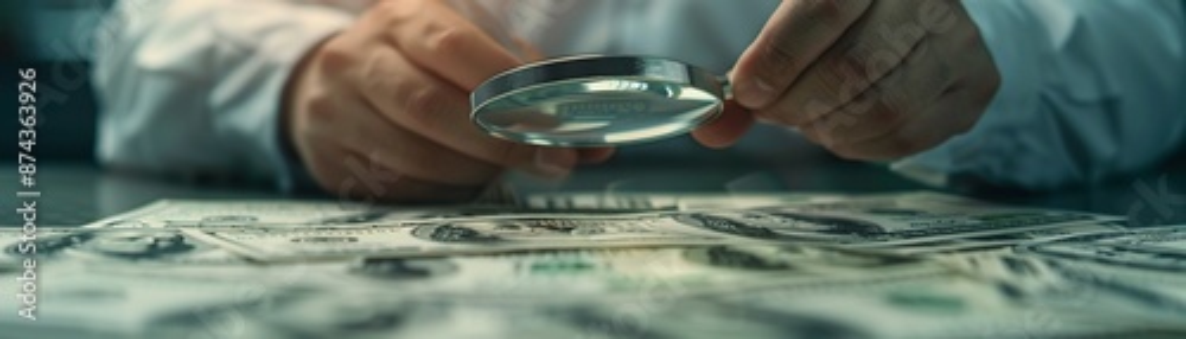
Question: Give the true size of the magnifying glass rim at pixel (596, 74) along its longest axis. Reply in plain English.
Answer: From one end to the other, the magnifying glass rim at pixel (596, 74) is roughly 8.2 cm.

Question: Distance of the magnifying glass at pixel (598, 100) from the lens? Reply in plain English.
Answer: The estimated depth of the magnifying glass at pixel (598, 100) from the camera is 54.6 cm.

